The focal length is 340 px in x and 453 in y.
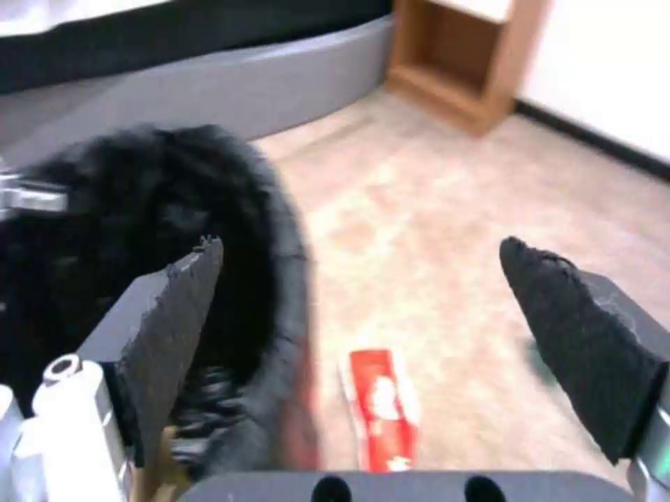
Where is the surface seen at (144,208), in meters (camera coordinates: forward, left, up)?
(0.289, 0.164, 0.028)

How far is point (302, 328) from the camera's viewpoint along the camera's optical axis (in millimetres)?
177

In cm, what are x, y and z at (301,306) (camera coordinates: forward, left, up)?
(18.1, 1.9, -2.2)

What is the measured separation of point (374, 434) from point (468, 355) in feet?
0.765

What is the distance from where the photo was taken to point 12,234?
0.246m

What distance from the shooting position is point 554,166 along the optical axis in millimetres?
1089

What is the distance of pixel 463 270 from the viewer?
0.738 meters

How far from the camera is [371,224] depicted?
0.801 meters

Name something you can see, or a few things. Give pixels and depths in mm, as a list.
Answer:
- red snack packet (380,408): 478 mm
- bin (139,209): 289 mm

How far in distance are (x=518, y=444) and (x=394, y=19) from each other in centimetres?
115.7

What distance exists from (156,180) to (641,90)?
4.593 feet

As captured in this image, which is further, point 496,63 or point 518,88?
point 518,88

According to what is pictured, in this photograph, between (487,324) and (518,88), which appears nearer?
(487,324)

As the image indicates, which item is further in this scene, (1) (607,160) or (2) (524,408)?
(1) (607,160)

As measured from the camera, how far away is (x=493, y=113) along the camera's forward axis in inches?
46.04

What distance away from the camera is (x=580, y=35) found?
112.3 cm

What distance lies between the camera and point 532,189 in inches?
38.68

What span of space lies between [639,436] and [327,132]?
3.443ft
